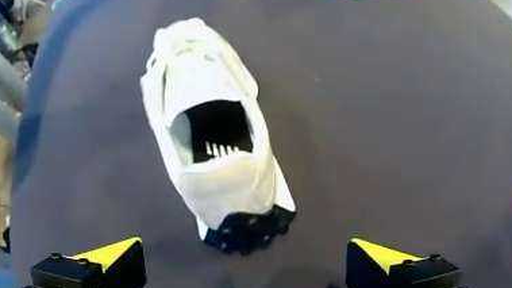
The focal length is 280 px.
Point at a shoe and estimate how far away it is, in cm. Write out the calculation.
Position in the image: (199, 91)
Endpoints: (160, 155), (262, 119)
Span in pixels = √((262 - 160)² + (155 - 119)²) = 108 px
True span ≈ 8.5 cm
Distance from the camera = focal length · true span / span in pixels = 280 · 8.5 / 108 = 22.0 cm
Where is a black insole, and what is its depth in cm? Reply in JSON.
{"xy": [218, 122], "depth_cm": 27.8}
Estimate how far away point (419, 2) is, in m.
0.39
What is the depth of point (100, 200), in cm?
30.7
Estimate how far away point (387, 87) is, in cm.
31.4
